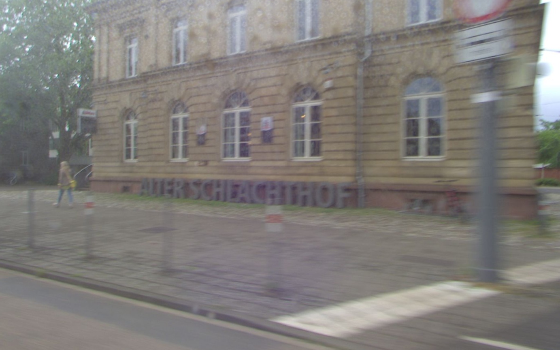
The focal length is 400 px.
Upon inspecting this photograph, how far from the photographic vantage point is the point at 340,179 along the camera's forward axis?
14.3 metres

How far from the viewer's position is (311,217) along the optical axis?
1212cm

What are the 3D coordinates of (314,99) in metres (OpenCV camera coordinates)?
(1.31, -2.77, 15.16)

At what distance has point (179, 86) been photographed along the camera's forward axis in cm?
1811

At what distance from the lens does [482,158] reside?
12.6m

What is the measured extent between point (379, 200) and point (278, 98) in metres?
5.32

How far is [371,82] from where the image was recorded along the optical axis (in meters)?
14.2

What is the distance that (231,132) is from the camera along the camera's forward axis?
693 inches

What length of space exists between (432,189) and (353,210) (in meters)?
2.59

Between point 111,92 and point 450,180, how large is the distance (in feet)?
57.7

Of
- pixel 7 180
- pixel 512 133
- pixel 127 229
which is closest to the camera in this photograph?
pixel 127 229

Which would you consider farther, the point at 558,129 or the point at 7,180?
the point at 558,129

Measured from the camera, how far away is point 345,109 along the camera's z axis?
557 inches

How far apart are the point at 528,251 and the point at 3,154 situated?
49294mm

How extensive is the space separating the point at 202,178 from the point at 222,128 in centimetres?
232

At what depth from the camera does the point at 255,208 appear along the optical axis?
1456 centimetres

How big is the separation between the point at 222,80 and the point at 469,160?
9.98 metres

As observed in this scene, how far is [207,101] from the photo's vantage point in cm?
1736

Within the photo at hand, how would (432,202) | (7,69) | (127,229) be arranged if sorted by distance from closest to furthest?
(127,229)
(432,202)
(7,69)

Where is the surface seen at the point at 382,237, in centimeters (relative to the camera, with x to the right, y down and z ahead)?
(224, 131, 892)

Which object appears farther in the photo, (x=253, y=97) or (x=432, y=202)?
(x=253, y=97)

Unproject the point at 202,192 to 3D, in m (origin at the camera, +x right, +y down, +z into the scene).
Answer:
(-3.34, 0.70, 16.80)

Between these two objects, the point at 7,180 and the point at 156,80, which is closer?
the point at 156,80
